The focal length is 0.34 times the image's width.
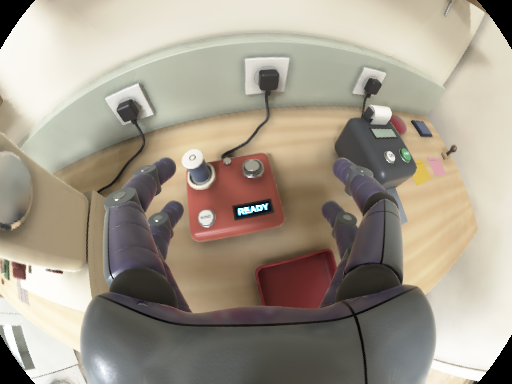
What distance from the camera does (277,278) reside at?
0.787 ft

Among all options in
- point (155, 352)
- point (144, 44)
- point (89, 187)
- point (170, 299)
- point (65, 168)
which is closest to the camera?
point (155, 352)

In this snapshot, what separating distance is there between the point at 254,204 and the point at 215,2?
35.8cm

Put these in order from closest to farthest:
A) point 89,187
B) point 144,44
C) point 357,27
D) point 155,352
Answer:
1. point 155,352
2. point 144,44
3. point 357,27
4. point 89,187

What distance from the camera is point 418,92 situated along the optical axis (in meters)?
0.339

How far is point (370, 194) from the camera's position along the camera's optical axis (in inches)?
3.45

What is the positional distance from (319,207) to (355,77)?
32.5 centimetres

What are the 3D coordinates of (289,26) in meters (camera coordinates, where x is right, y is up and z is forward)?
(0.067, 0.330, 0.237)

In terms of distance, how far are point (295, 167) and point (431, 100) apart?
672mm

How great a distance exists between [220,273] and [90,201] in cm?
26.7

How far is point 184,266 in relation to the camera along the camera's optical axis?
0.805ft

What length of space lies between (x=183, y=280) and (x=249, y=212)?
0.499 feet

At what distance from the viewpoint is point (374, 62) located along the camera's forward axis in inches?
10.41

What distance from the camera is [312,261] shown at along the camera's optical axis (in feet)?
0.821

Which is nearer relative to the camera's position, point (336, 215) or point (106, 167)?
point (336, 215)

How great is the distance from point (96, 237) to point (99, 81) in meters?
0.296

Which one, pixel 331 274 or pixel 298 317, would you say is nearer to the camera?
pixel 298 317

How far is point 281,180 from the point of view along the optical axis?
0.308 m

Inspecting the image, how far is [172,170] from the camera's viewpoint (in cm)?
13.4

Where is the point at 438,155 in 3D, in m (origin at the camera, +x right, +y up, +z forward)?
(0.637, 0.127, 0.369)

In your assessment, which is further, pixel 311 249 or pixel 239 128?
pixel 239 128

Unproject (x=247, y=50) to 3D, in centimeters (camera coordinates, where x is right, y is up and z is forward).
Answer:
(-1.5, 24.5, 23.7)

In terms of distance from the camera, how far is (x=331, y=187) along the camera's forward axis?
30.5 cm
